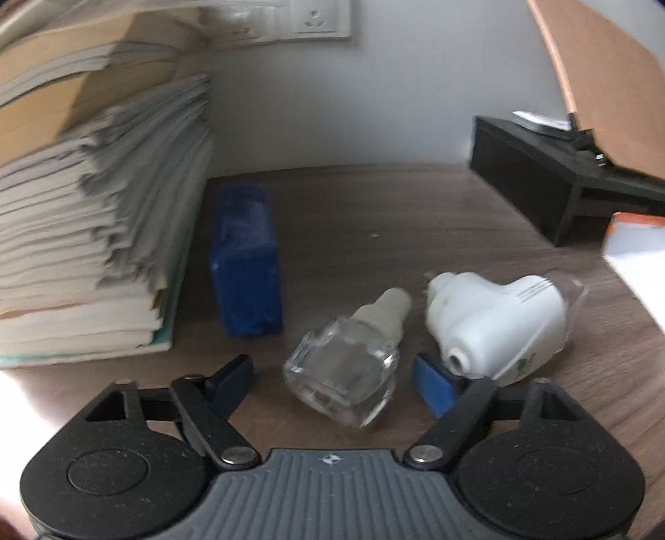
So how much further back is the spot at pixel <257, 45> than the spot at pixel <412, 411>, then?
160 mm.
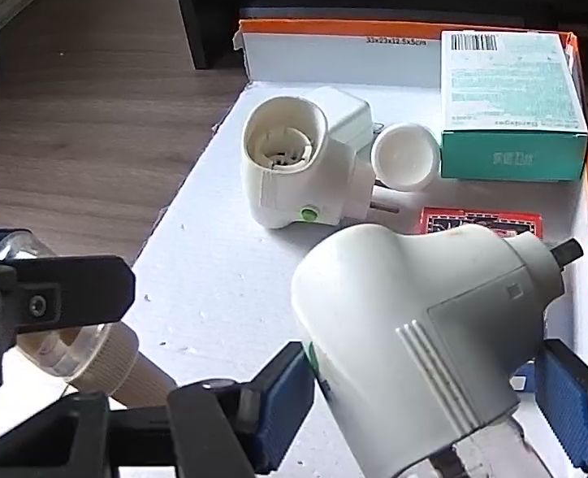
So how much further back is the spot at pixel <64, 151> than the spot at pixel <201, 314>, then?
131 mm.
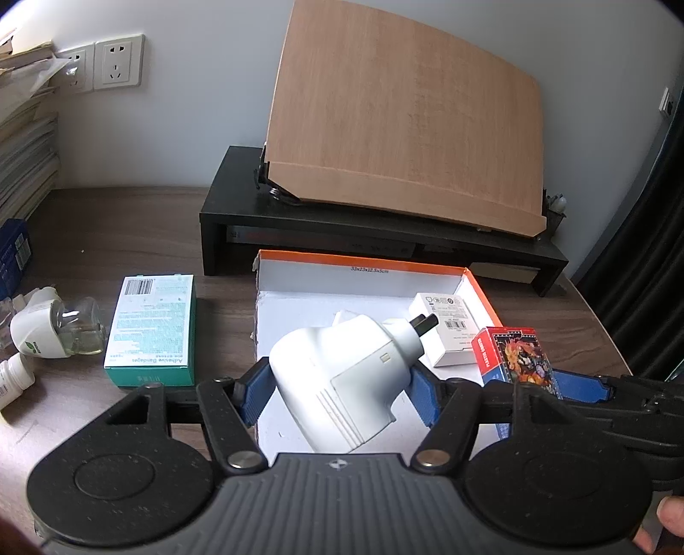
So how much further back is the spot at pixel <572, 204> than the spot at pixel <163, 265>, then?
276 mm.
